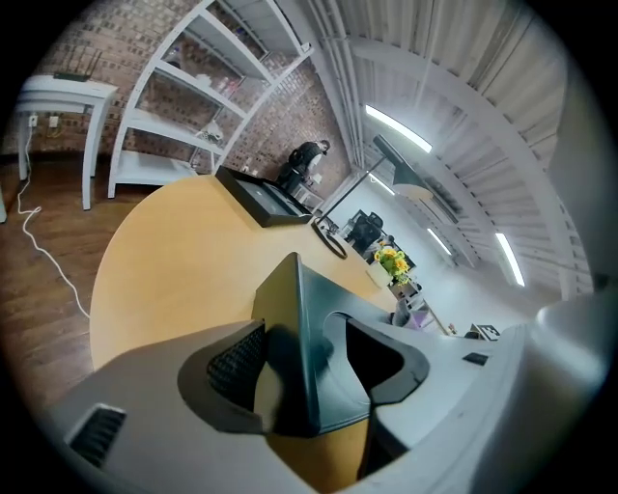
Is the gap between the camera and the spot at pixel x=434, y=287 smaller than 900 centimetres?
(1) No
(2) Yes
(2)
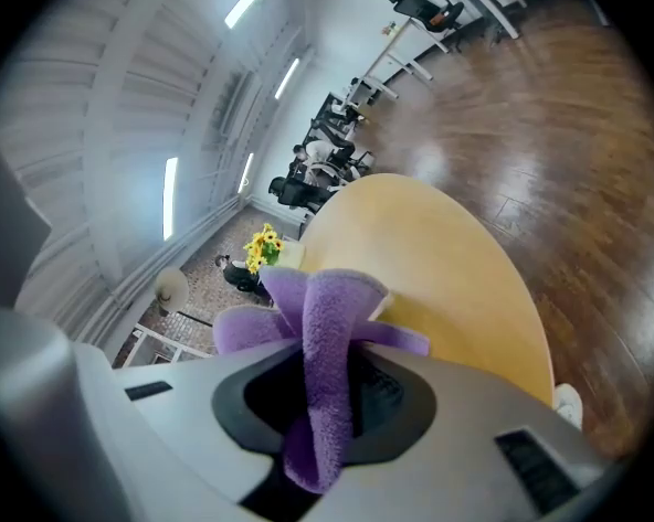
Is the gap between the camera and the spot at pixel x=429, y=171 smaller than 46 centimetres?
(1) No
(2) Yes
(1)
